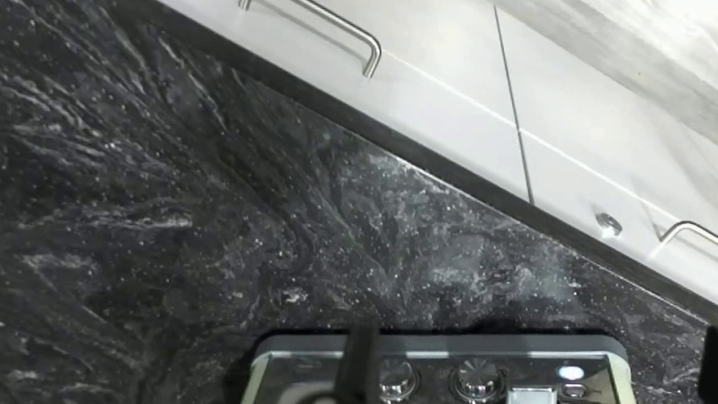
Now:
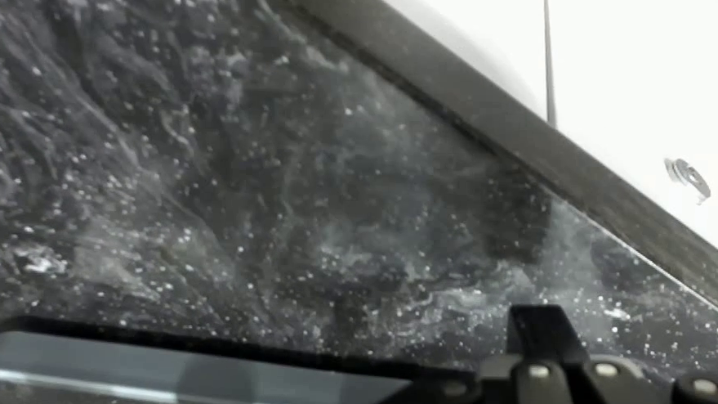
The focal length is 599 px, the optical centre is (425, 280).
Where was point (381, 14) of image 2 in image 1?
[457, 169]
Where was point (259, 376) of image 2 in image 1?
[405, 341]
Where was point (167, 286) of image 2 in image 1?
[356, 301]
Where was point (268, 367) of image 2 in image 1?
[409, 337]
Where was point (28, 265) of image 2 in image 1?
[287, 299]
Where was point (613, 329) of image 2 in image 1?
[574, 293]
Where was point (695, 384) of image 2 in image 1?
on the gripper
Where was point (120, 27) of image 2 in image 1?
[359, 186]
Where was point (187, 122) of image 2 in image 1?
[379, 220]
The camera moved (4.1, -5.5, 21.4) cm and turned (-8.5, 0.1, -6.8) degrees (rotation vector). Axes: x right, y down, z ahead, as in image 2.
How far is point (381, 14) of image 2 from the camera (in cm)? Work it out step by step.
Same point in image 1: (457, 169)
Lens distortion: small
Without the rotation = (457, 169) rotated by (8.5, -0.1, 6.8) degrees = (476, 79)
Disparity in x = 476 - 381 = 95 px
Pixels from centre = 476 - 425 = 51 px
Depth = (focal length * move right - pixels from centre * move ahead) / disparity = (599 * 4.1 - 51 * 21.4) / 95 = (2455.9 - 1091.4) / 95 = 1364.5 / 95 = 14.4 cm
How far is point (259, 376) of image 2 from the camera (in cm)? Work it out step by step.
Same point in image 1: (405, 341)
Lens distortion: small
Without the rotation = (405, 341) rotated by (8.5, -0.1, 6.8) degrees = (402, 249)
Disparity in x = 402 - 259 = 143 px
Pixels from centre = 402 - 425 = -23 px
Depth = (focal length * move right - pixels from centre * move ahead) / disparity = (599 * 4.1 - (-23) * 21.4) / 143 = (2455.9 - (-492.2)) / 143 = 2948.1 / 143 = 20.6 cm
